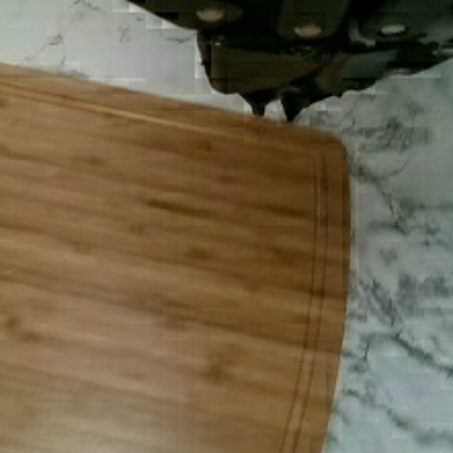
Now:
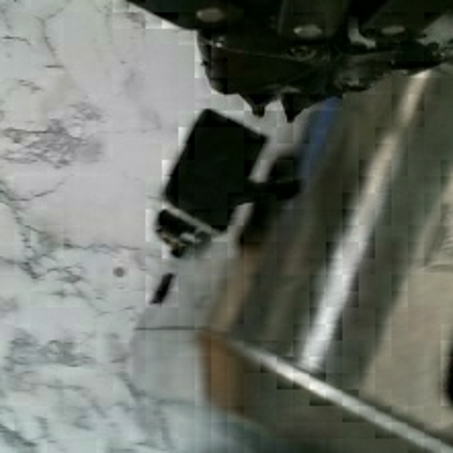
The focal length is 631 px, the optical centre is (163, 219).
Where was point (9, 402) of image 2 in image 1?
[406, 326]
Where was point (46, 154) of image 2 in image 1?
[391, 143]
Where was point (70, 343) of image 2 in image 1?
[441, 279]
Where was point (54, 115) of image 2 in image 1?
[390, 114]
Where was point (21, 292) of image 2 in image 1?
[396, 245]
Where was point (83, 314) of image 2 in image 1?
[445, 257]
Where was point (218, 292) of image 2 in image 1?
out of view
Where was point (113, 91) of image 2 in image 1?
[429, 92]
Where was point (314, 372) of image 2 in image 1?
out of view
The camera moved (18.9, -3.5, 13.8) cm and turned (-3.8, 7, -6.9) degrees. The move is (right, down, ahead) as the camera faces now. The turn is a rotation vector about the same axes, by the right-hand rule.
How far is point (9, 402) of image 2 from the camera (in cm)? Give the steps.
Same point in image 1: (406, 326)
Lens distortion: small
With the camera's turn undone = (406, 326) rotated by (3.8, -7, 6.9) degrees = (308, 303)
Shift in x = 308 - 9 = 299 px
Pixels from centre = 308 - 163 = 145 px
Depth = (focal length * move right - pixels from centre * move ahead) / shift = (631 * 18.9 - 145 * 13.8) / 299 = (11925.9 - 2001) / 299 = 9924.9 / 299 = 33.2 cm
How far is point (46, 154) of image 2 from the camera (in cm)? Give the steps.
Same point in image 1: (391, 143)
Lens distortion: small
With the camera's turn undone = (391, 143) rotated by (3.8, -7, 6.9) degrees = (318, 127)
Shift in x = 318 - 46 = 272 px
Pixels from centre = 318 - 163 = 155 px
Depth = (focal length * move right - pixels from centre * move ahead) / shift = (631 * 18.9 - 155 * 13.8) / 272 = (11925.9 - 2139) / 272 = 9786.9 / 272 = 36.0 cm
